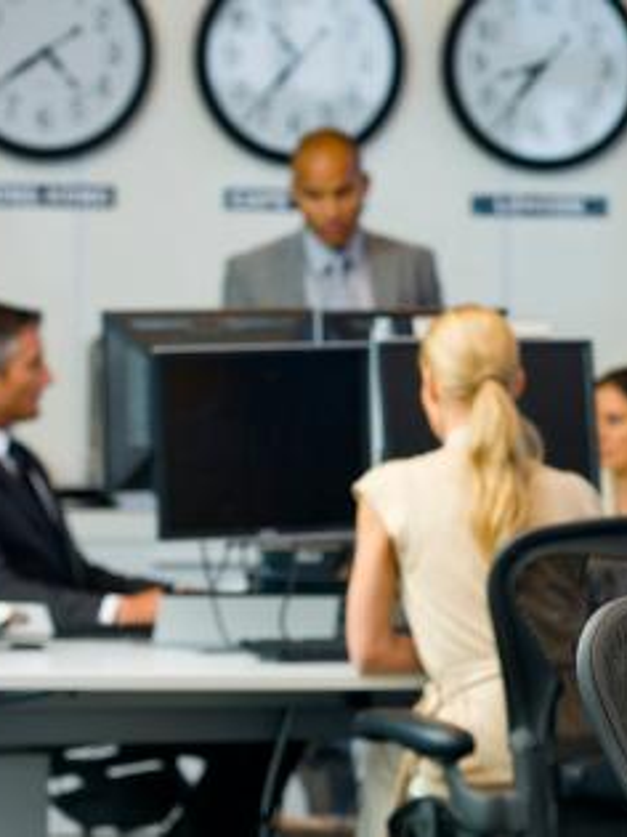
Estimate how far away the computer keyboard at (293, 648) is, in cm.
486.3
